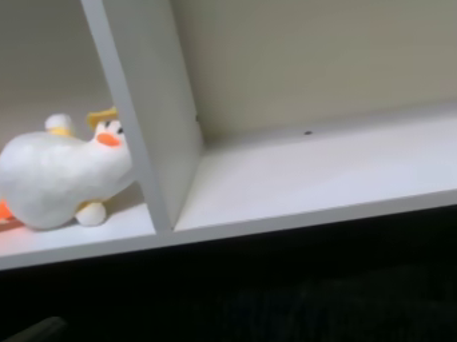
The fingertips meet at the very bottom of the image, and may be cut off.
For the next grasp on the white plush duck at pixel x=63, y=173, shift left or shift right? Left.
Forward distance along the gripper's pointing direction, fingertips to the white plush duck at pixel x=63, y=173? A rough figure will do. 217 millimeters.
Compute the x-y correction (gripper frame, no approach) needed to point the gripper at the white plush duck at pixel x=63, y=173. Left 167 millimeters; down 65 millimeters.
